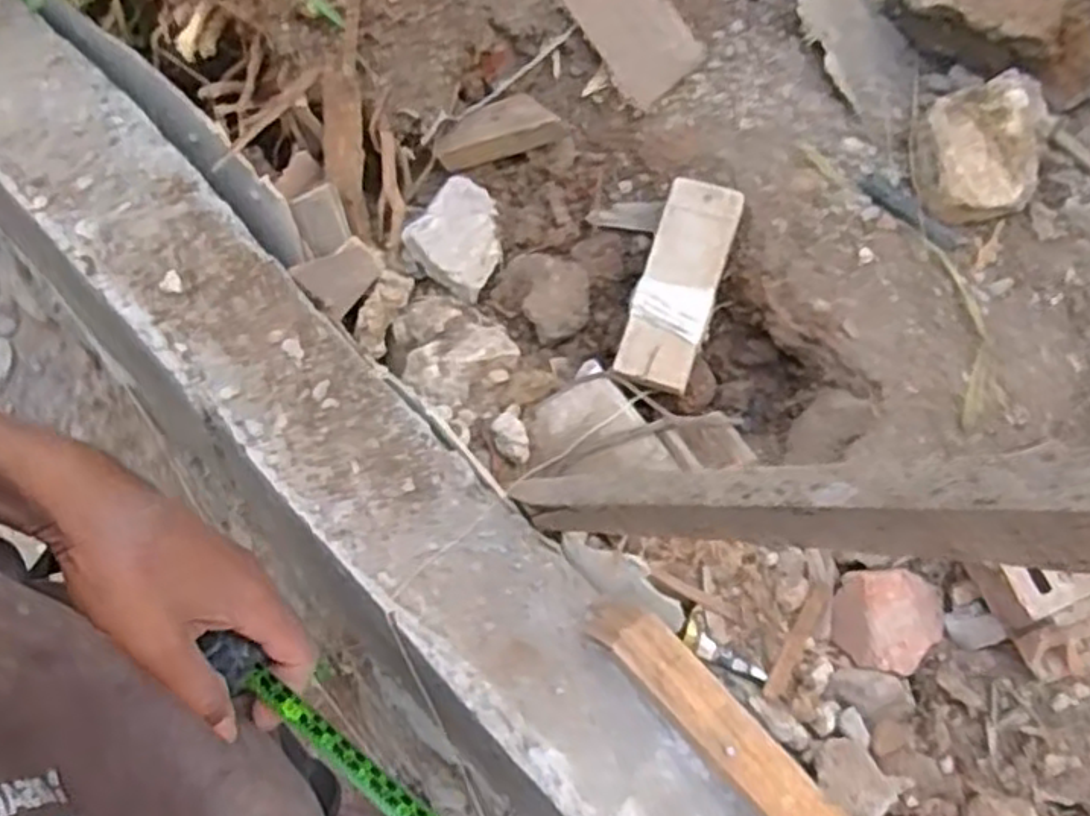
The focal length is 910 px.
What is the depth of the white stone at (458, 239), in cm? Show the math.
Edge pixels: (488, 191), (428, 278)
Physical span ≈ 9.6 cm
Span in pixels = √((488 − 428)² + (278 − 191)²) = 106 px
Distance = focal length × physical span ÷ span in pixels = 910 × 9.6 ÷ 106 = 82.4 cm
